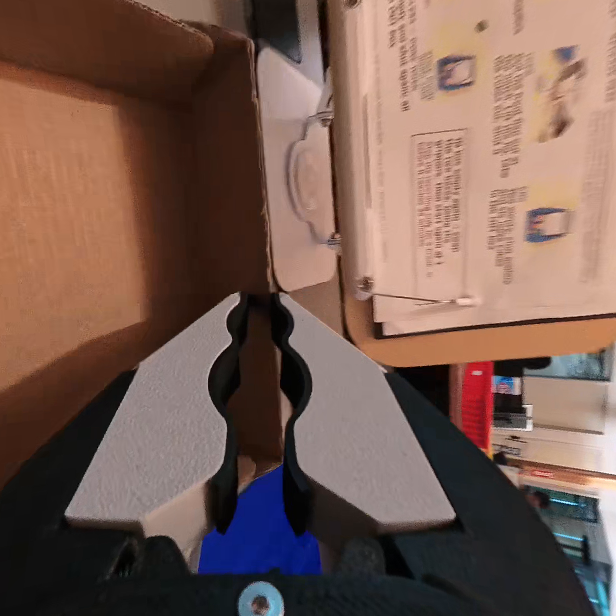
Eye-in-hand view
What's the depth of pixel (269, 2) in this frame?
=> 393 millimetres
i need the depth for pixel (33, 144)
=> 120 millimetres
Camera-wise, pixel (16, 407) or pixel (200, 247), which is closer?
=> Pixel (16, 407)
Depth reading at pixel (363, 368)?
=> 97 millimetres
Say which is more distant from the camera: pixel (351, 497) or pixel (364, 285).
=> Pixel (364, 285)
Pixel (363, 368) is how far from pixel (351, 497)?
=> 36 millimetres
